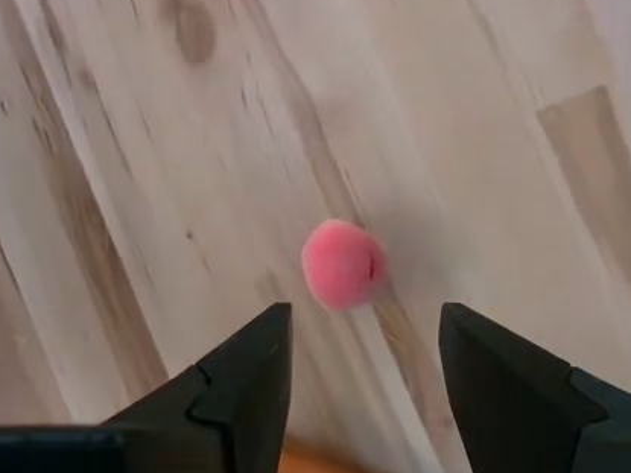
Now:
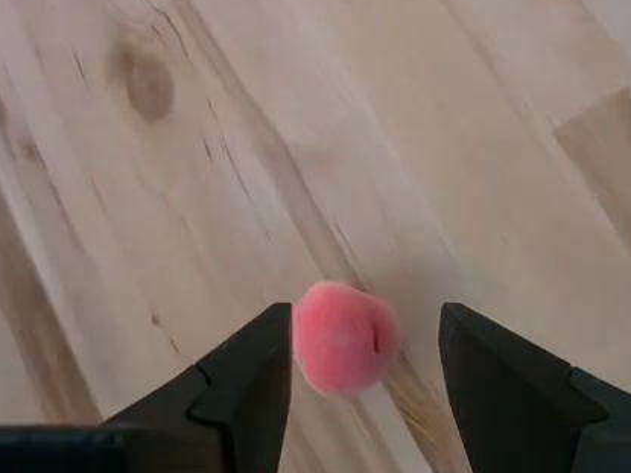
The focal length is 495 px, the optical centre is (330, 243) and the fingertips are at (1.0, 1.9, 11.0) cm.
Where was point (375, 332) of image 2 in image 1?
[371, 263]
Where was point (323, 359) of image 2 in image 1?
[326, 280]
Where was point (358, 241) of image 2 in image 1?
[362, 187]
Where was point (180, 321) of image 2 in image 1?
[209, 239]
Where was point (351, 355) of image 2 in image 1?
[350, 279]
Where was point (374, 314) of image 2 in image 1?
[371, 249]
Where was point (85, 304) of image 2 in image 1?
[131, 219]
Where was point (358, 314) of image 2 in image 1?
[358, 248]
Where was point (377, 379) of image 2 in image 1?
[368, 301]
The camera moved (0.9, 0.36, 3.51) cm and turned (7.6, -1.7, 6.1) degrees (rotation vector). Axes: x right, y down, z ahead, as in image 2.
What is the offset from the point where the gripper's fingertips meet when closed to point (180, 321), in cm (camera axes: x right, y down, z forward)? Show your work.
In image 1: (209, 239)
Lens distortion: small
With the camera's turn undone = (209, 239) rotated by (-7.6, 1.7, -6.1) degrees = (227, 317)
Disparity in x = 227 − 180 = 47 px
Pixels from centre = 227 − 330 = -103 px
Depth = (focal length × move right − pixels from centre × move ahead) ÷ disparity = (495 × 0.9 − (-103) × 3.51) ÷ 47 = (445.5 − (-361.53)) ÷ 47 = 807.03 ÷ 47 = 17.2 cm
Right of the camera = (x − centre x) × depth ÷ focal length = (180 − 330) × 17.2 ÷ 495 = -5.2 cm
Down from the camera = (y − centre y) × depth ÷ focal length = (321 − 243) × 17.2 ÷ 495 = 2.7 cm
From the fingertips = (right, down, depth) − fingertips = (-5.2, 2.7, 17.2) − (1.0, 1.9, 11.0) = (-6.2, 0.8, 6.2) cm
Between the fingers? no
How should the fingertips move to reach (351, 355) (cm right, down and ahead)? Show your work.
In image 1: (350, 279)
Lens distortion: small
With the camera's turn undone = (350, 279) rotated by (-7.6, 1.7, -6.1) degrees = (373, 343)
Disparity in x = 373 − 351 = 22 px
Pixels from centre = 373 − 330 = 43 px
Depth = (focal length × move right − pixels from centre × move ahead) ÷ disparity = (495 × 0.9 − 43 × 3.51) ÷ 22 = (445.5 − 150.93) ÷ 22 = 294.57 ÷ 22 = 13.4 cm
Right of the camera = (x − centre x) × depth ÷ focal length = (351 − 330) × 13.4 ÷ 495 = 0.6 cm
Down from the camera = (y − centre y) × depth ÷ focal length = (355 − 243) × 13.4 ÷ 495 = 3.0 cm
From the fingertips = (right, down, depth) − fingertips = (0.6, 3.0, 13.4) − (1.0, 1.9, 11.0) = (-0.4, 1.1, 2.4) cm
Between the fingers? no
